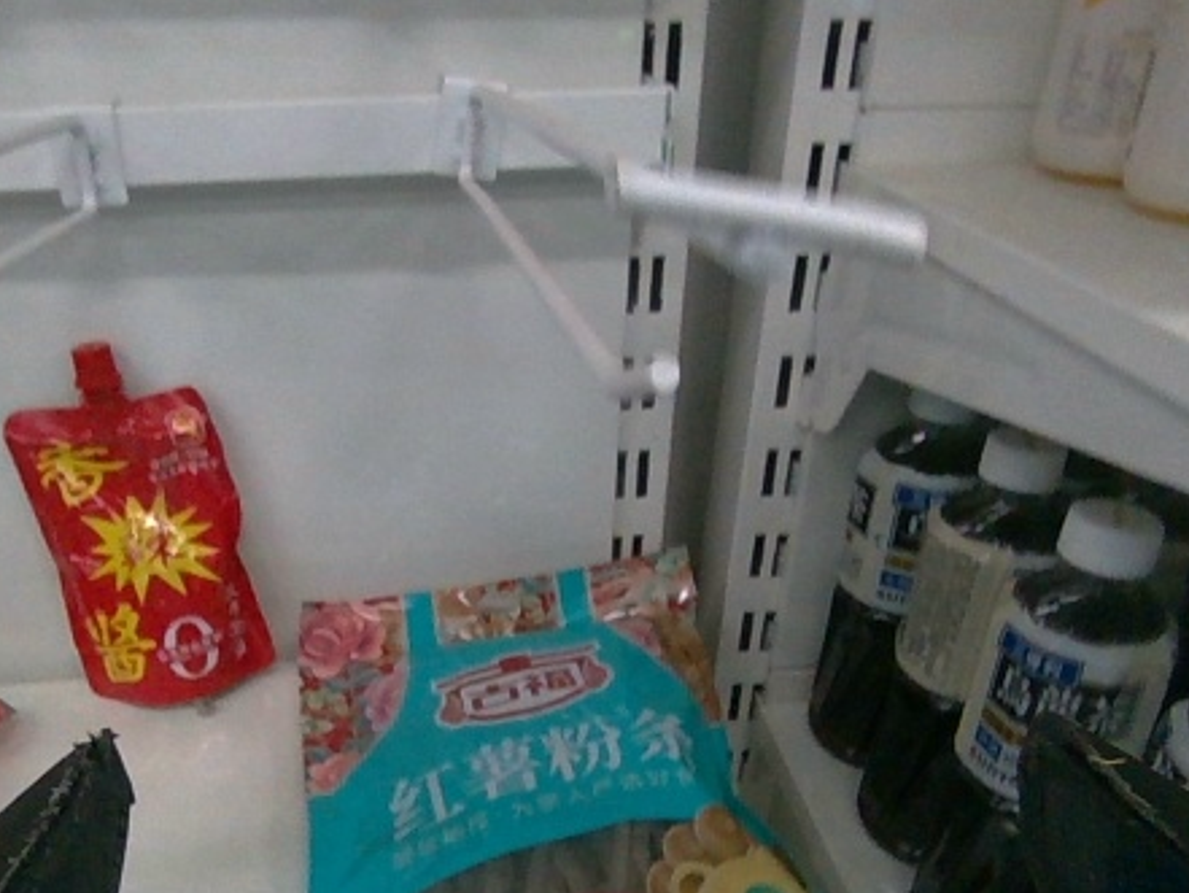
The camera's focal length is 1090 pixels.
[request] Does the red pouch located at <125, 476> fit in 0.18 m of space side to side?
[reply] Yes.
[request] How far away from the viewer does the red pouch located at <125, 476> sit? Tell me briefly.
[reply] Maybe 0.489 m.
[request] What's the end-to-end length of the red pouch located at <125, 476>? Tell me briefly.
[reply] Around 0.174 m, longest side.
